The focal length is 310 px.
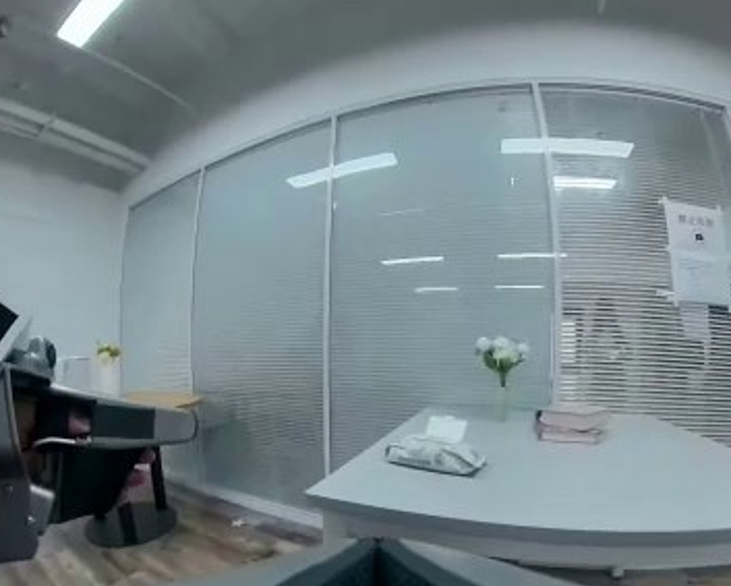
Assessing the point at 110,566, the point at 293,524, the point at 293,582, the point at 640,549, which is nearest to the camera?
the point at 293,582

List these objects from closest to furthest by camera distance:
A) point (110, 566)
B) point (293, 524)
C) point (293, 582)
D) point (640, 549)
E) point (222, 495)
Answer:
point (293, 582) < point (640, 549) < point (110, 566) < point (293, 524) < point (222, 495)

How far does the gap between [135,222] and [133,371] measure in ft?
4.601

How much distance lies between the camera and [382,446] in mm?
691

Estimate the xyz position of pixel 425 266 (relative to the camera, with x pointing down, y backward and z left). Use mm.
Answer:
(-134, -1520, -285)

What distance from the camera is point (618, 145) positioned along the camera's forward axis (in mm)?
1295

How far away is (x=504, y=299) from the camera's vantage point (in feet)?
4.410

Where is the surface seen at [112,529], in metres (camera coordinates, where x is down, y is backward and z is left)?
(1.223, -1.167, 1.506)

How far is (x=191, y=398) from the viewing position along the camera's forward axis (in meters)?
1.590

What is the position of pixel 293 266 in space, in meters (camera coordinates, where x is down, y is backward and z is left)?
(-0.162, -1.828, 0.413)

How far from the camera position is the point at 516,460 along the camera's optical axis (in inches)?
22.11

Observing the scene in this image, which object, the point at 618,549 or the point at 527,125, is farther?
the point at 527,125

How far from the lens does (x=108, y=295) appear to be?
8.515ft

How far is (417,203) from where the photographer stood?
5.272 feet

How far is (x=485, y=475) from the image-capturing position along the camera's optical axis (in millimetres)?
493

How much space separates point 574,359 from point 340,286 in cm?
117.8

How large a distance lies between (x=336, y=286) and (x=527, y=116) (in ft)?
4.341

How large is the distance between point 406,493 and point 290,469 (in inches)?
56.89

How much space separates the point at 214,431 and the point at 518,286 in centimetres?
203.9

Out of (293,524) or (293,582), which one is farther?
(293,524)

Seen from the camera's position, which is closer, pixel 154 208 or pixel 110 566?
pixel 110 566

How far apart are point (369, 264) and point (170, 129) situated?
2.647 m

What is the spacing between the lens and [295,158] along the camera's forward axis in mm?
2001
